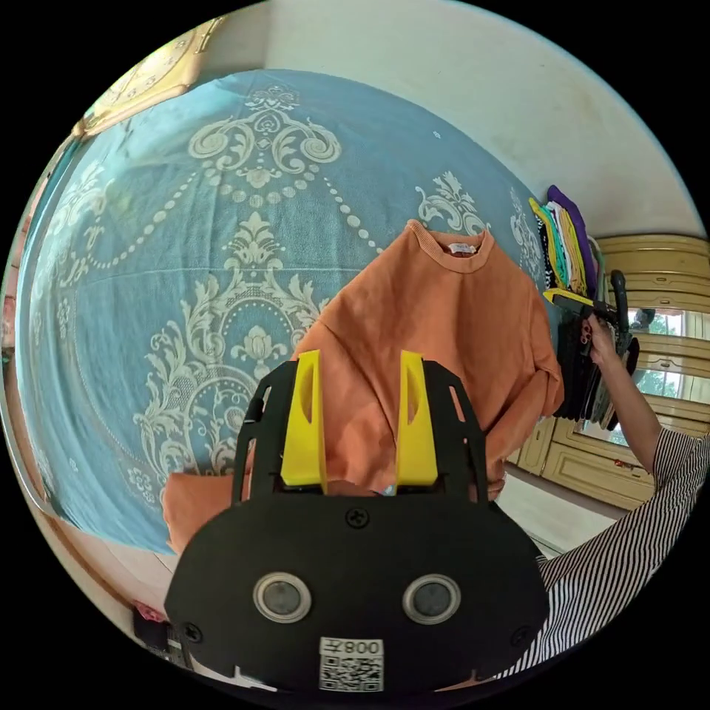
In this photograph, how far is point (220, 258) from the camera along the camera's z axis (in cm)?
22.5

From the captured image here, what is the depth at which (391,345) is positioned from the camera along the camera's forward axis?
0.321 metres

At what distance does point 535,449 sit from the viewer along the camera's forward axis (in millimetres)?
1519

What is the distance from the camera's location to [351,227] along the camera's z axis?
29.4 cm

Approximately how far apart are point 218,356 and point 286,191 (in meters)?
0.267

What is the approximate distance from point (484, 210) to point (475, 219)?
80 millimetres

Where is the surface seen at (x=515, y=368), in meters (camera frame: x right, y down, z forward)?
(0.444, 0.020, 0.489)

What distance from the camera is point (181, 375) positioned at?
217mm

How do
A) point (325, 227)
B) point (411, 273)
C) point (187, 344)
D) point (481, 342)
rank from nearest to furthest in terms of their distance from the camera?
point (187, 344) → point (325, 227) → point (411, 273) → point (481, 342)

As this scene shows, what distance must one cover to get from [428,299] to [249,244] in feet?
0.989

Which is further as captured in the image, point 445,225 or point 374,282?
point 445,225

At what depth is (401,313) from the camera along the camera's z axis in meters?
0.329

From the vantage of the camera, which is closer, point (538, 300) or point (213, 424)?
point (213, 424)

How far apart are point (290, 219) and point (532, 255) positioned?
85.1 centimetres

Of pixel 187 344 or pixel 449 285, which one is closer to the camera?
pixel 187 344

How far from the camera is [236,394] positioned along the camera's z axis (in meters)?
0.250

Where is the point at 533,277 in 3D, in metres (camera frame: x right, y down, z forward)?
(0.648, -0.311, 0.568)

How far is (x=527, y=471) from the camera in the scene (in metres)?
1.644

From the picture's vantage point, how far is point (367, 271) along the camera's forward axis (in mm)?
300

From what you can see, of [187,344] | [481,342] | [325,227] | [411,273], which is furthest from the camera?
[481,342]

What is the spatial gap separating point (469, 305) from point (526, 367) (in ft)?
1.001

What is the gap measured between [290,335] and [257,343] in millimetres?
47

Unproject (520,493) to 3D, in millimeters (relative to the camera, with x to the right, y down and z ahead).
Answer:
(1799, 1469, 1599)
